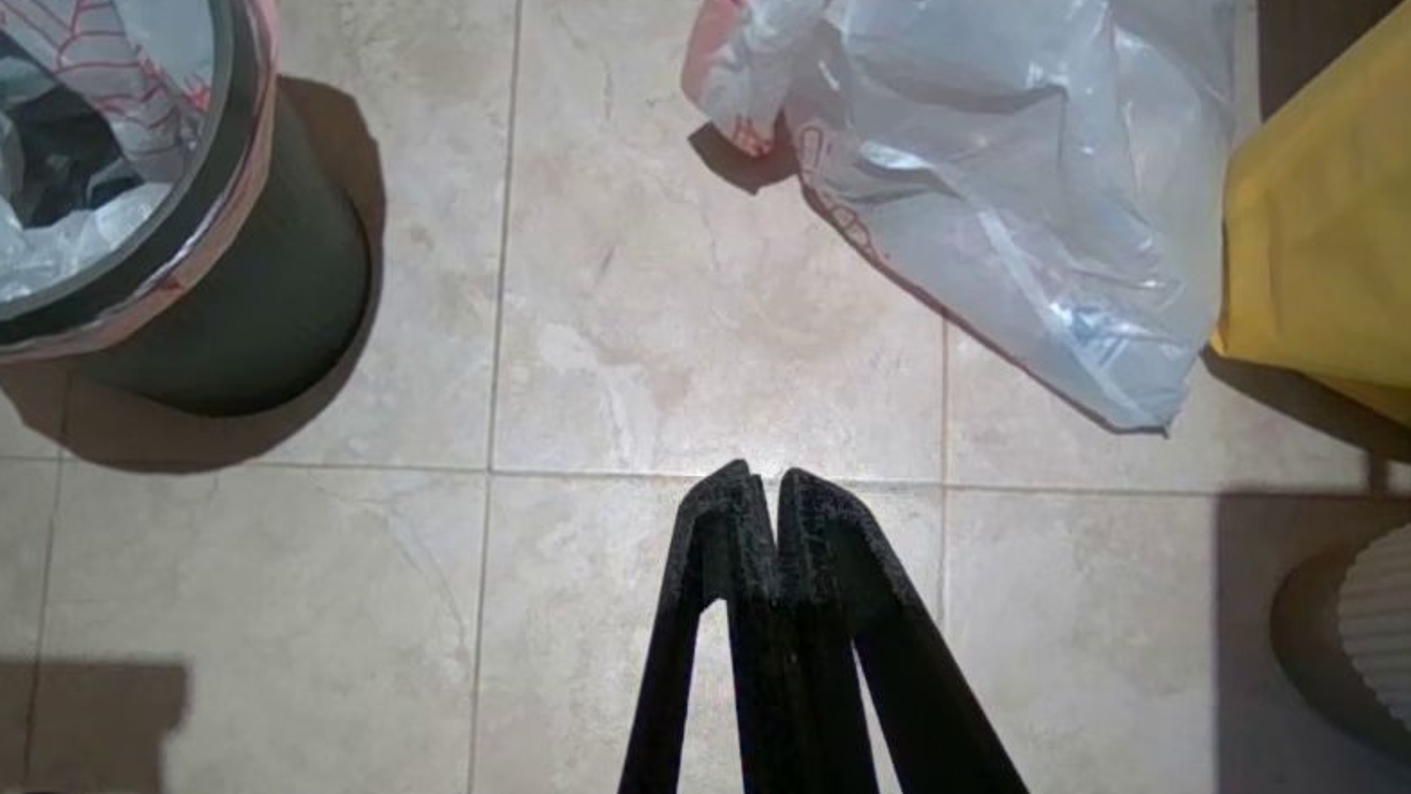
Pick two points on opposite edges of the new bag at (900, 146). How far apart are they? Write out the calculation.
True size ≈ 30.2 cm
Endpoints: (722, 134), (1225, 169)
Size in pixels = sqrt((1225 - 722)^2 + (169 - 134)^2) = 504 px
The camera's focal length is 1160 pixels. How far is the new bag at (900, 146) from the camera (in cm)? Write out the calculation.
Distance = focal length * true size / size in pixels = 1160 * 30.2 / 504 = 69.5 cm
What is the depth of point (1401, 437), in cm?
74.9
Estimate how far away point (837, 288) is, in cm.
78.0
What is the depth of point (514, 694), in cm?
76.1
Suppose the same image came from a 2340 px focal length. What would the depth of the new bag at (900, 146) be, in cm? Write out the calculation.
Distance = focal length * true size / size in pixels = 2340 * 30.2 / 504 = 140.2 cm
